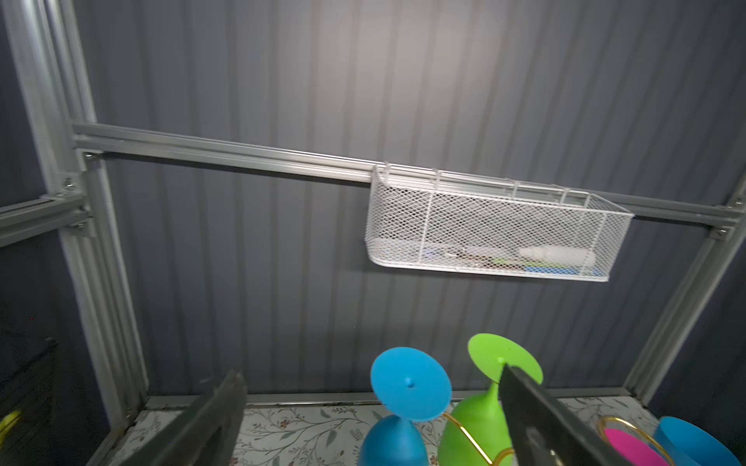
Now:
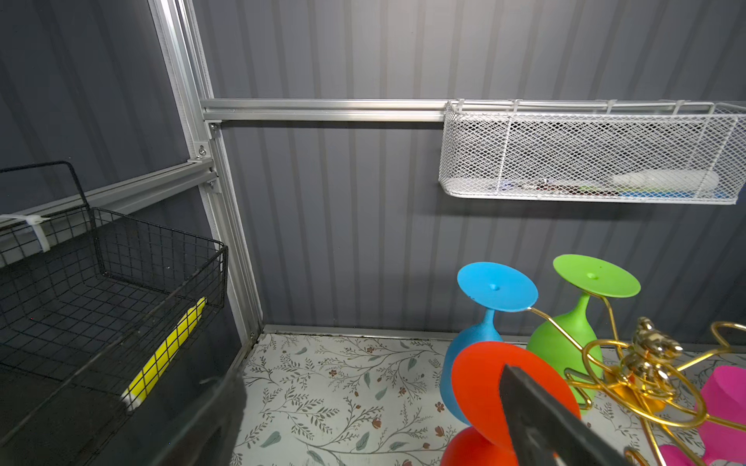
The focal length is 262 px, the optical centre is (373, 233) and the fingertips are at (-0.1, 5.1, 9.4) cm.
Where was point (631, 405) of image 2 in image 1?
out of view
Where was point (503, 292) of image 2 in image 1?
[417, 392]
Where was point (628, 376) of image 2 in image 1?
out of view
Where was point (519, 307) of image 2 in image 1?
[432, 415]
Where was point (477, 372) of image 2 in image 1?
out of view
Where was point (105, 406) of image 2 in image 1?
out of view
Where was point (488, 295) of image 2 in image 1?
[400, 398]
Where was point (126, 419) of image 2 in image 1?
out of view
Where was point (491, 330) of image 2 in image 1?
[409, 439]
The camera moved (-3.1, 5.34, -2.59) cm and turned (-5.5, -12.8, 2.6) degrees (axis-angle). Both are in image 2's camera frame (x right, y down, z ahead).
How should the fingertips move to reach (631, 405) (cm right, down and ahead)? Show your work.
Match in image 1: out of view, so can't triangulate
Depth by eye ≈ 18.6 cm
Right of the camera ≈ 18.4 cm
Down from the camera ≈ 11.5 cm
From the fingertips = (right, down, depth) - fingertips = (18.4, 11.5, 18.6) - (-0.1, 5.1, 9.4) = (18.5, 6.4, 9.2) cm
Between the fingers? no
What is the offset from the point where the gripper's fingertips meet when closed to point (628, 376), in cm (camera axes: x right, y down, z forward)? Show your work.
Match in image 1: out of view, so can't triangulate
Depth by eye ≈ 19.2 cm
Right of the camera ≈ 18.8 cm
Down from the camera ≈ 9.8 cm
From the fingertips = (right, down, depth) - fingertips = (18.8, 9.8, 19.2) - (-0.1, 5.1, 9.4) = (18.9, 4.7, 9.8) cm
Between the fingers? no
